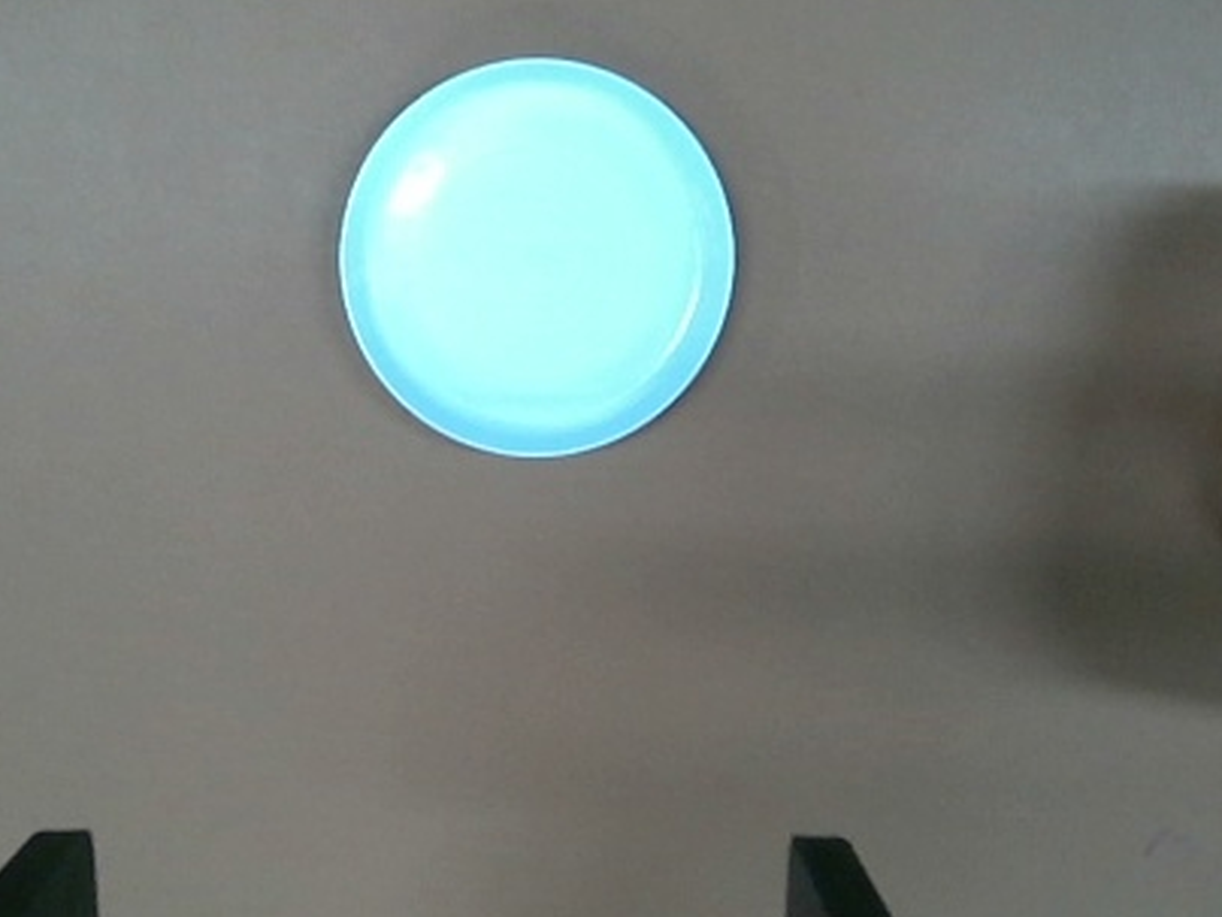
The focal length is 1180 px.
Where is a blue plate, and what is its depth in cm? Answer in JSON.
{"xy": [536, 255], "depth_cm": 56.8}
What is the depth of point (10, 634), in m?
0.61
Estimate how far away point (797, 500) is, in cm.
59.1
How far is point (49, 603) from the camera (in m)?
0.61
